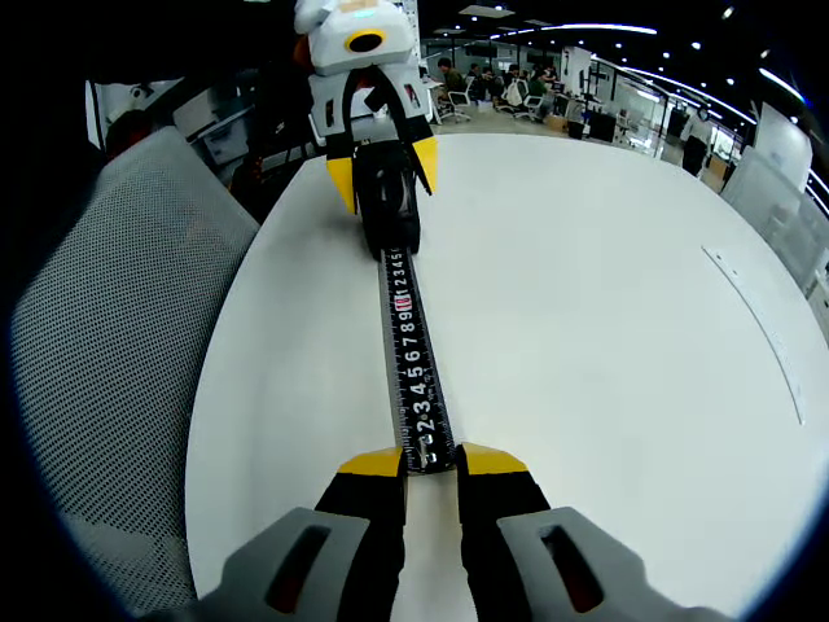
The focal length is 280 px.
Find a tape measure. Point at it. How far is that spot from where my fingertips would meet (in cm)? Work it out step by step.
Where the fingertips would meet: at (432, 444), depth ≈ 12.5 cm
Tape measure: at (424, 430), depth ≈ 11.9 cm
Ahead = object depth − fingertip depth = 11.9 − 12.5 = -0.6 cm
Right of the fingertips ≈ -0.4 cm
Down from the fingertips ≈ -1.0 cm
Straight-line distance = √(ahead² + right² + down²) = √((-0.6)² + (-0.4)² + (-1.0)²) = 1.2 cm
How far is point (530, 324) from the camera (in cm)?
17.0
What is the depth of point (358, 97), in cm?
86.8
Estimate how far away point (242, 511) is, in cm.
10.1
